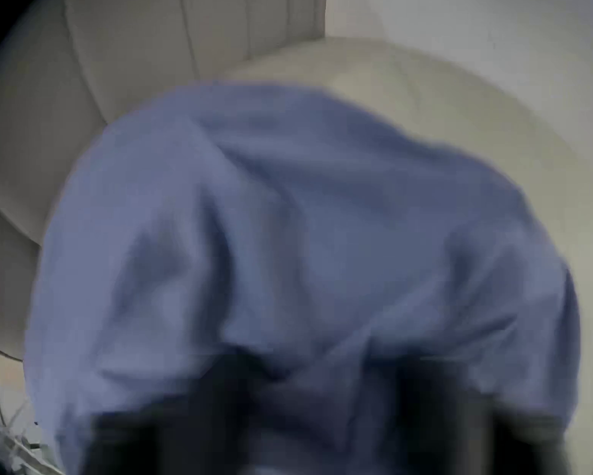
**Question:** Please determine whether the spot at (x=396, y=151) is closer to the camera than the spot at (x=474, y=94). Reply YES or NO.
**Answer:** YES.

**Question:** Please determine whether the spot at (x=397, y=157) is closer to the camera than the spot at (x=416, y=97). Reply YES or NO.
**Answer:** YES.

**Question:** Kindly provide the distance between the spot at (x=384, y=108) and the spot at (x=475, y=163). Give it in centimetres.
**Answer:** It comes to 12.0 centimetres.

**Question:** How much distance separates the camera from the spot at (x=475, y=163)? Give it in centimetres.
**Answer:** Roughly 17.9 centimetres from the viewpoint.

**Question:** In three-dimensional space, how far apart are the spot at (x=397, y=157) and the spot at (x=474, y=94)? Give it in centimetres.
**Answer:** Approximately 34.0 centimetres.

